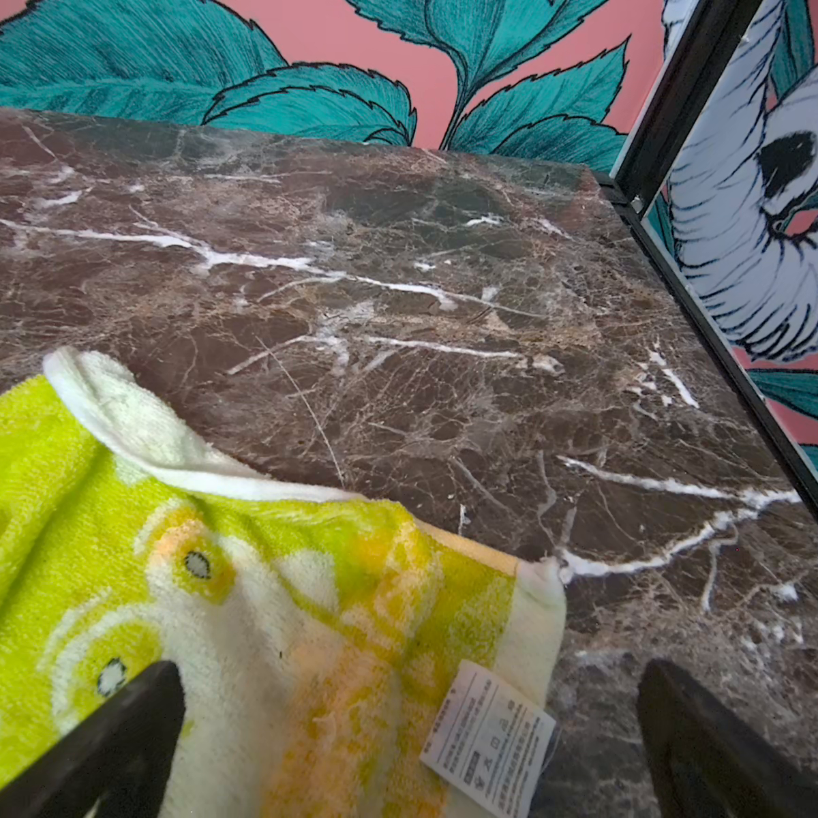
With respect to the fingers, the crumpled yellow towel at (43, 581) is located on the left.
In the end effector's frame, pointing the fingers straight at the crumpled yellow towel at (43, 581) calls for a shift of 11.8 cm to the left and 2.1 cm down.
